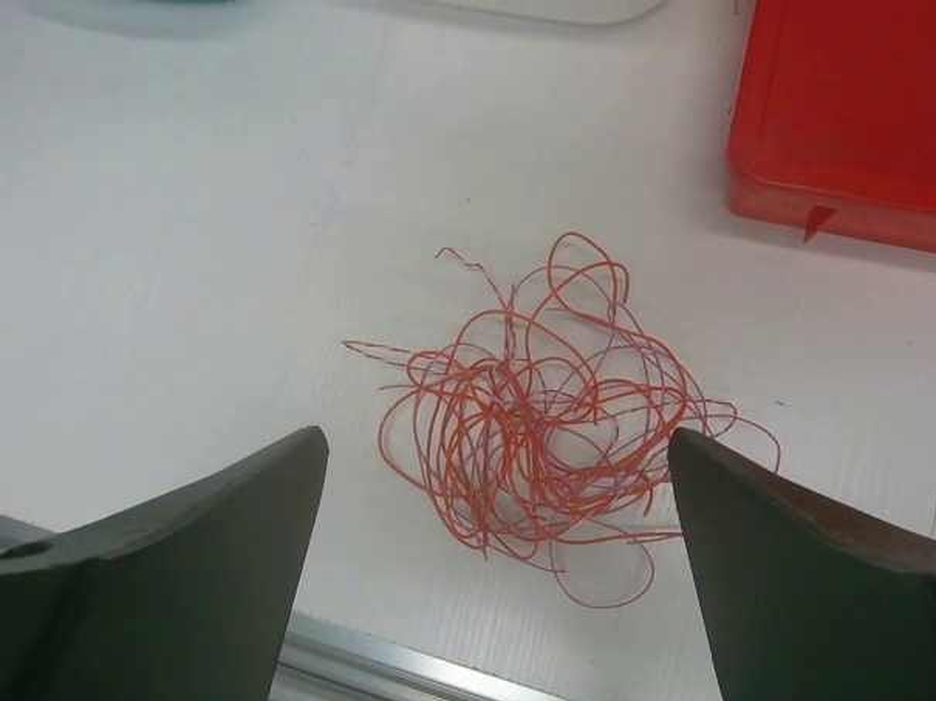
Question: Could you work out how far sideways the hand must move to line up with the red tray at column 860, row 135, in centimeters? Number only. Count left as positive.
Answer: -18.1

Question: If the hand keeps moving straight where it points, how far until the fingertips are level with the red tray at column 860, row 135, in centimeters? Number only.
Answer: 20.0

